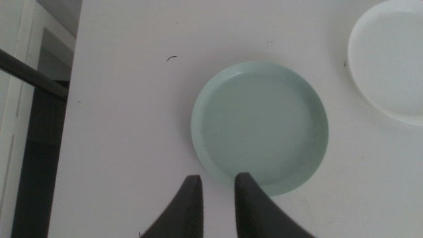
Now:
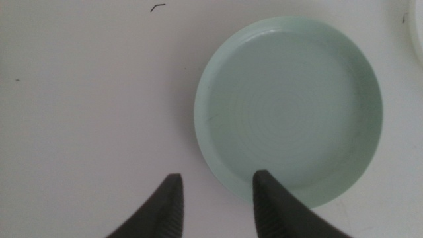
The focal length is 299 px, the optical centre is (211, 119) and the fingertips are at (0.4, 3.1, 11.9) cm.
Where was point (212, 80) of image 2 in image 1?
[205, 103]
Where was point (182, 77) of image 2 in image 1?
[185, 102]
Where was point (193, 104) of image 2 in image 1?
[192, 121]
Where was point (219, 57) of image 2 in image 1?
[210, 88]
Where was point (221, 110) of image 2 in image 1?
[212, 124]
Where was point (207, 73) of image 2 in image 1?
[201, 98]
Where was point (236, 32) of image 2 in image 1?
[221, 71]
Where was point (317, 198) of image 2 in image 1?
[281, 190]
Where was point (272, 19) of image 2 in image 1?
[246, 63]
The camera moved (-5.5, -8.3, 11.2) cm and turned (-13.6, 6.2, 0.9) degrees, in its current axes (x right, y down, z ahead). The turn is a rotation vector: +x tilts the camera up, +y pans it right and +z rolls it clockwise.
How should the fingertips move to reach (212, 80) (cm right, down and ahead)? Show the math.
In image 1: (205, 103)
Lens distortion: small
Corrected for the turn = (205, 103) rotated by (13.6, -6.2, -0.9) degrees = (170, 29)
Parallax in y = 29 - 80 = -51 px
Pixels from centre = 29 - 119 = -90 px
Depth = (focal length * move down - pixels from centre * move ahead) / parallax = (299 * (-8.3) - (-90) * 11.2) / (-51) = (-2481.7 - (-1008)) / (-51) = -1473.7 / (-51) = 28.9 cm
Right of the camera = (x - centre x) * depth / focal length = (212 - 211) * 28.9 / 299 = 0.1 cm
Down from the camera = (y - centre y) * depth / focal length = (80 - 119) * 28.9 / 299 = -3.8 cm
Offset = (right, down, depth) - fingertips = (0.1, -3.8, 28.9) - (0.4, 3.1, 11.9) = (-0.3, -6.9, 17.0) cm
Between the fingers? no
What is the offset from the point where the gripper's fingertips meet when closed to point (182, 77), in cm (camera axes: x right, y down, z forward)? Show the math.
In image 1: (185, 102)
Lens distortion: small
Corrected for the turn = (185, 102) rotated by (13.6, -6.2, -0.9) degrees = (149, 28)
Parallax in y = 28 - 77 = -49 px
Pixels from centre = 28 - 119 = -91 px
Depth = (focal length * move down - pixels from centre * move ahead) / parallax = (299 * (-8.3) - (-91) * 11.2) / (-49) = (-2481.7 - (-1019.2)) / (-49) = -1462.5 / (-49) = 29.8 cm
Right of the camera = (x - centre x) * depth / focal length = (182 - 211) * 29.8 / 299 = -2.9 cm
Down from the camera = (y - centre y) * depth / focal length = (77 - 119) * 29.8 / 299 = -4.2 cm
Offset = (right, down, depth) - fingertips = (-2.9, -4.2, 29.8) - (0.4, 3.1, 11.9) = (-3.3, -7.3, 17.9) cm
Between the fingers? no
